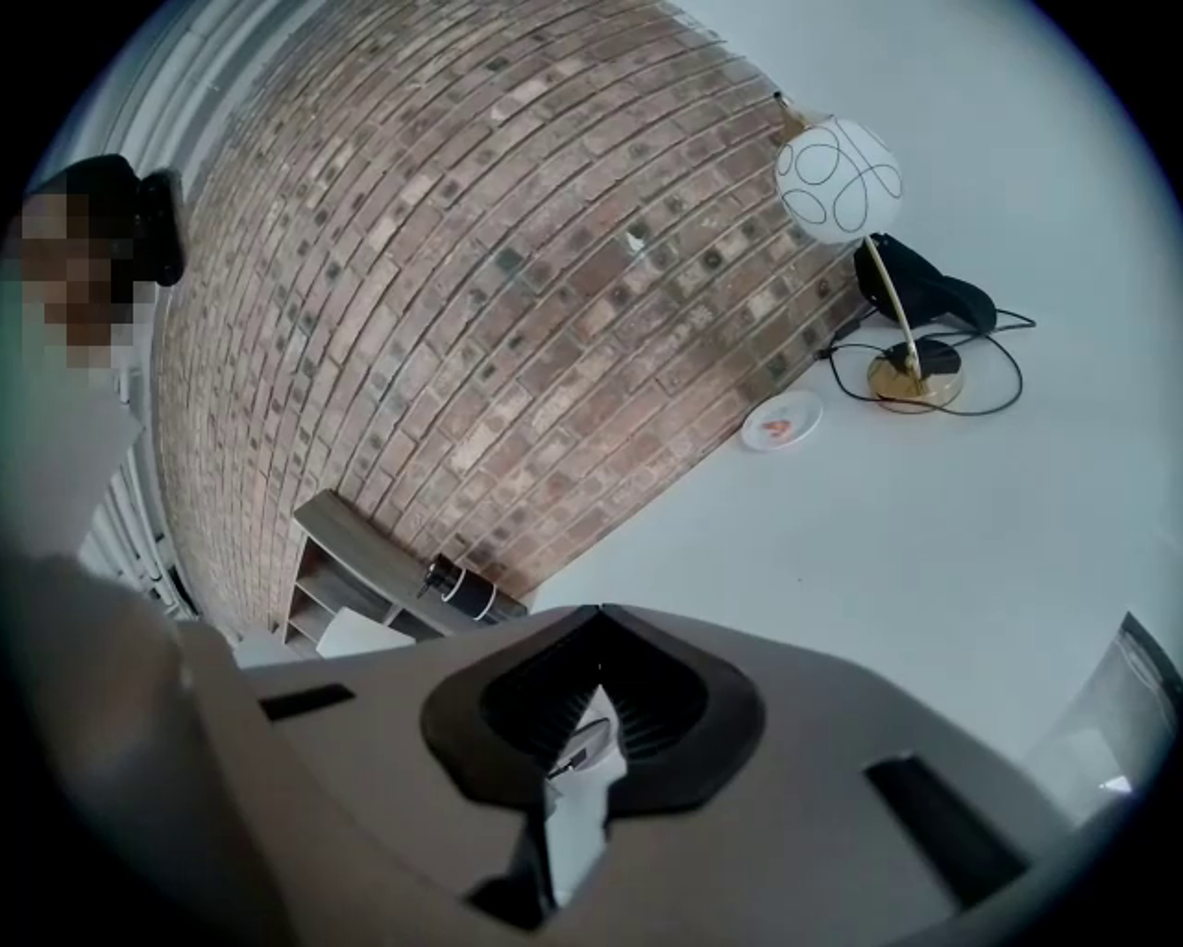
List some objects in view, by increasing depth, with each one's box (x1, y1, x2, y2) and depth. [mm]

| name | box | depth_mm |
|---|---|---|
| white plate | [741, 390, 823, 451] | 439 |
| gray shelf | [294, 490, 482, 640] | 530 |
| black bottle | [421, 555, 529, 625] | 532 |

